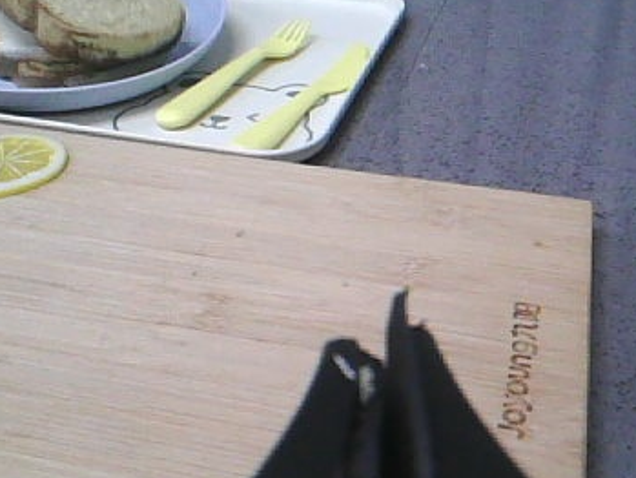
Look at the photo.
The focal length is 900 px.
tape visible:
False
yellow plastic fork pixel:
(228, 73)
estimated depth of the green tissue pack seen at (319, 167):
Not visible
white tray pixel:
(336, 15)
